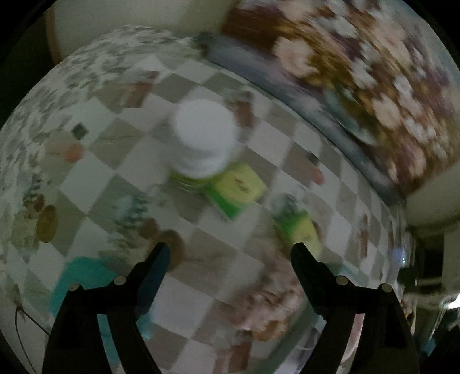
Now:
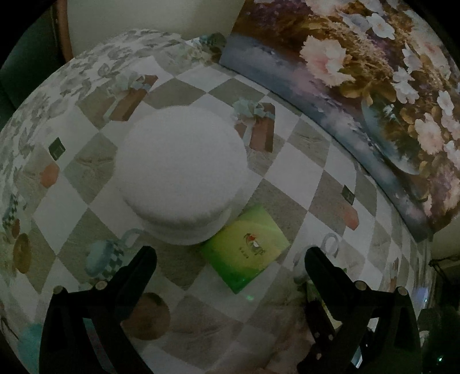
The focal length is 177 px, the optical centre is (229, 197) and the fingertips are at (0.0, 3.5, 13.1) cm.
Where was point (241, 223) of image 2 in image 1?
[232, 173]
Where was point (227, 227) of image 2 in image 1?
[223, 175]
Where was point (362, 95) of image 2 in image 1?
[324, 82]
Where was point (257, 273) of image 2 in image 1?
[246, 207]
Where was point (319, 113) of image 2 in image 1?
[289, 97]
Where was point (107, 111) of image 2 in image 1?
[121, 100]
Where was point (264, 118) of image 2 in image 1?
[245, 102]
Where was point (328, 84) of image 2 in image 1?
[296, 75]
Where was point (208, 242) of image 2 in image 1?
[210, 186]
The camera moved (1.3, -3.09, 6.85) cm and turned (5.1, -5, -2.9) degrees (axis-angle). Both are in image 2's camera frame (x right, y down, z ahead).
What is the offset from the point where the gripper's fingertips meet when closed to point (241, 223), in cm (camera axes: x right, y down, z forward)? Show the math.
Same point in image 1: (232, 173)
Lens distortion: small
With the camera's turn undone = (232, 173) rotated by (-5.1, 5, 2.9) degrees = (248, 189)
Shift in y = 189 - 223 = -34 px
Pixels from centre = 189 - 197 = -8 px
Depth = (focal length · move down - pixels from centre · move ahead) / shift = (177 · (-3.09) - (-8) · 6.85) / (-34) = (-546.93 - (-54.8)) / (-34) = -492.13 / (-34) = 14.5 cm
Right of the camera = (x - centre x) · depth / focal length = (241 - 229) · 14.5 / 177 = 1.0 cm
Down from the camera = (y - centre y) · depth / focal length = (223 - 197) · 14.5 / 177 = 2.1 cm
From the fingertips = (right, down, depth) - fingertips = (1.0, 2.1, 14.5) - (0.0, 3.5, 13.1) = (1.0, -1.4, 1.4) cm
Between the fingers? no
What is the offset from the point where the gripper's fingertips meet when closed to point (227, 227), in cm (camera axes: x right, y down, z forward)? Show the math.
Same point in image 1: (223, 175)
Lens distortion: small
With the camera's turn undone = (223, 175) rotated by (-5.1, 5, 2.9) degrees = (239, 191)
Shift in y = 191 - 227 = -36 px
Pixels from centre = 191 - 197 = -6 px
Depth = (focal length · move down - pixels from centre · move ahead) / shift = (177 · (-3.09) - (-6) · 6.85) / (-36) = (-546.93 - (-41.1)) / (-36) = -505.83 / (-36) = 14.1 cm
Right of the camera = (x - centre x) · depth / focal length = (227 - 229) · 14.1 / 177 = -0.2 cm
Down from the camera = (y - centre y) · depth / focal length = (227 - 197) · 14.1 / 177 = 2.4 cm
From the fingertips = (right, down, depth) - fingertips = (-0.2, 2.4, 14.1) - (0.0, 3.5, 13.1) = (-0.2, -1.1, 1.0) cm
Between the fingers? maybe
